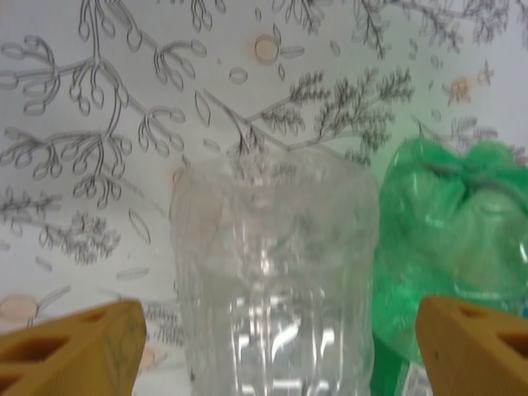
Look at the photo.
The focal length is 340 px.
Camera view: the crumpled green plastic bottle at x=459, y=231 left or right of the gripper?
right
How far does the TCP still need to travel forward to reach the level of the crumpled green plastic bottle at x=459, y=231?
1.7 centimetres
